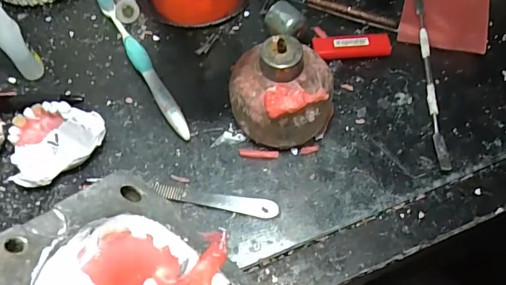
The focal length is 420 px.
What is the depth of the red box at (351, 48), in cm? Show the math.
Edge pixels: (313, 49), (391, 44)
Actual size ≈ 6.7 cm
Size in pixels = √((391 - 313)² + (49 - 44)²) = 78 px
Distance = focal length × actual size / size in pixels = 420 × 6.7 / 78 = 36.1 cm
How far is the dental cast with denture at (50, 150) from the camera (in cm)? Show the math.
Edge pixels: (6, 137), (104, 137)
Actual size ≈ 7.1 cm
Size in pixels = 104 - 6 = 98 px
Distance = focal length × actual size / size in pixels = 420 × 7.1 / 98 = 30.4 cm
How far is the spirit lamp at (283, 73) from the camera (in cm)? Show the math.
Edge pixels: (281, 34), (281, 149)
Actual size ≈ 8.3 cm
Size in pixels = 149 - 34 = 115 px
Distance = focal length × actual size / size in pixels = 420 × 8.3 / 115 = 30.3 cm
